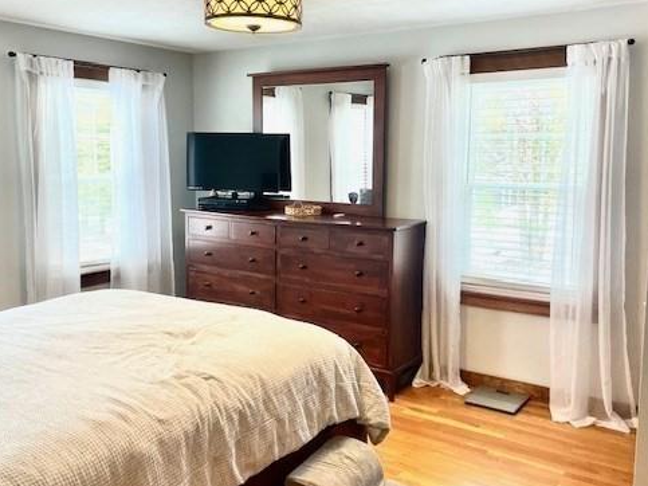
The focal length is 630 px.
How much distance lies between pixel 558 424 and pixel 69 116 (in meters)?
3.57

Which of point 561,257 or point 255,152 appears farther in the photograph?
point 255,152

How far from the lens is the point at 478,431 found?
354 centimetres

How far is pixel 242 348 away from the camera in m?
2.24

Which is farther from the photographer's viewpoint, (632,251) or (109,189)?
(109,189)

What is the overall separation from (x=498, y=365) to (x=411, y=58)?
2071 millimetres

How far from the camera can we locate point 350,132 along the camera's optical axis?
4.38 m

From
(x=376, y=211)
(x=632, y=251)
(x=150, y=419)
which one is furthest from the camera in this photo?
(x=376, y=211)

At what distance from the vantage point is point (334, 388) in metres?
2.41

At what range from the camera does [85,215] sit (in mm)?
4424

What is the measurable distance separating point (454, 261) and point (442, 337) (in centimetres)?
51

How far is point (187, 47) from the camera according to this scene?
492cm

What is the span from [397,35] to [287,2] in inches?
78.2

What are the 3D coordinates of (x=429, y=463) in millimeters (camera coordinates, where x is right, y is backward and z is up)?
(519, -3167, -1084)

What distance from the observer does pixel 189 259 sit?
15.4 feet

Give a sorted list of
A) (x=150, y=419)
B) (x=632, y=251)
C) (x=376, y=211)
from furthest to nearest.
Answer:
(x=376, y=211) → (x=632, y=251) → (x=150, y=419)

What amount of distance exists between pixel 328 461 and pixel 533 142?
97.0 inches

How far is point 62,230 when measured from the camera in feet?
13.5

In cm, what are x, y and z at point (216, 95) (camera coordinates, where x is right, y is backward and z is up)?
(-88, -511, 121)

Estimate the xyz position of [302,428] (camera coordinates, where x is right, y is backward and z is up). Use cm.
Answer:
(-8, -221, -65)

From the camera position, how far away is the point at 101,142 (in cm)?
449

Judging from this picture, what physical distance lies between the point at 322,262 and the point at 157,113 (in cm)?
184

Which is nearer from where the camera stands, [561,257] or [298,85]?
[561,257]
